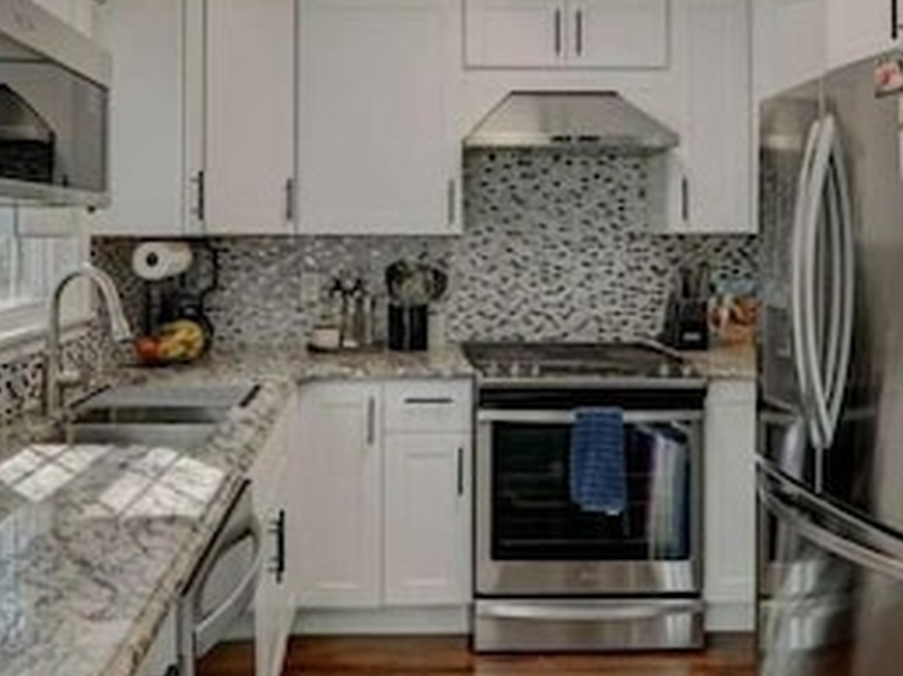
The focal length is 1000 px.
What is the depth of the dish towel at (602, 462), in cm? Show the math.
Endpoints: (599, 408), (599, 515)
True span ≈ 34.3 cm
Span in pixels = 515 − 408 = 107 px
Depth = focal length × true span ÷ span in pixels = 1000 × 34.3 ÷ 107 = 320.6 cm
